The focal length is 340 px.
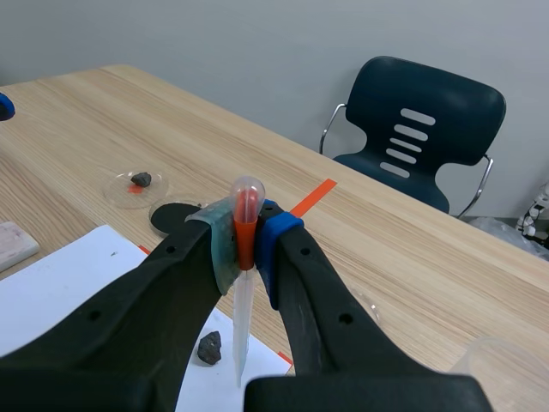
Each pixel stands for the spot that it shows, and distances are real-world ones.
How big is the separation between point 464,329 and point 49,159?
0.65 meters

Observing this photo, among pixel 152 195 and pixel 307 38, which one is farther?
pixel 307 38

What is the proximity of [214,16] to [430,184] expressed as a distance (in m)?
0.89

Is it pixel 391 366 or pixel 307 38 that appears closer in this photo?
pixel 391 366

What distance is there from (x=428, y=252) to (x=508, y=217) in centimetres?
146.7

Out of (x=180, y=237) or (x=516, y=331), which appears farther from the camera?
(x=516, y=331)

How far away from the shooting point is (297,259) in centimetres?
8.3

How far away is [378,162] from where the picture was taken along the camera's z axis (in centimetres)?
120.9

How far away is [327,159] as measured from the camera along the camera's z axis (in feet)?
2.13

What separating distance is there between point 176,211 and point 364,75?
32.10 inches

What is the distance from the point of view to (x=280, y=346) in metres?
0.35

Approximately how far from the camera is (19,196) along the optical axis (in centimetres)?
46.4

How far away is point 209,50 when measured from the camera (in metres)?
1.10

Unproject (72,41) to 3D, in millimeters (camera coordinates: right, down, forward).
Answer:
(-671, -526, 1073)

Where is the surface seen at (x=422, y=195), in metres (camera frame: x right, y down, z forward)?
(0.477, -0.029, 1.116)

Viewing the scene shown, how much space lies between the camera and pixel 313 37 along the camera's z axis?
1074 mm

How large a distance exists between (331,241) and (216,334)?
0.703ft

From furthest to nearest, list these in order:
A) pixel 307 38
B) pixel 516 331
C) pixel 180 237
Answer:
pixel 307 38 → pixel 516 331 → pixel 180 237

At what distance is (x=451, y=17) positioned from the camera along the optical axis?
1029 millimetres

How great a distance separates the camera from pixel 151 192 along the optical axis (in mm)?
509

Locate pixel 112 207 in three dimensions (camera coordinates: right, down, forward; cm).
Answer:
(-23.6, 0.5, 47.3)

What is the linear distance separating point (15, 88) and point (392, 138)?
3.404ft

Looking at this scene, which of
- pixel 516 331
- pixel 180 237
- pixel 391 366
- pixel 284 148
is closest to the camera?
pixel 391 366
